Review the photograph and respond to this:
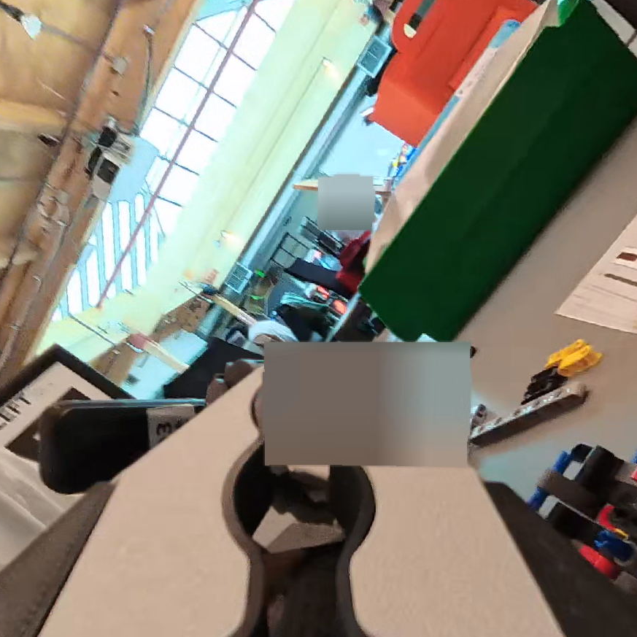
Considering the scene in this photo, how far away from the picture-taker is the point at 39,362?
90.7 centimetres

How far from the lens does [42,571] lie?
2.88 inches

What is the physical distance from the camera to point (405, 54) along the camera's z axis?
1.425m

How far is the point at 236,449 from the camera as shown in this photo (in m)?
0.100

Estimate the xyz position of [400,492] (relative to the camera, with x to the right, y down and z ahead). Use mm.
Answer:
(13, 29, 90)

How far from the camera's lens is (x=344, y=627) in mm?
69

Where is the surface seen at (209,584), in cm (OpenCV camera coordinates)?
(-1.5, 3.6, 7.2)

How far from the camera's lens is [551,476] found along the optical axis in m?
0.205

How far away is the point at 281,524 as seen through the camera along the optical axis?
207 millimetres

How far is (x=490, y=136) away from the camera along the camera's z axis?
1.716 feet

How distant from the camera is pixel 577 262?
0.417 m

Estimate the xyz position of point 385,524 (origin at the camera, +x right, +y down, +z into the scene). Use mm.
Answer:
(10, 31, 83)
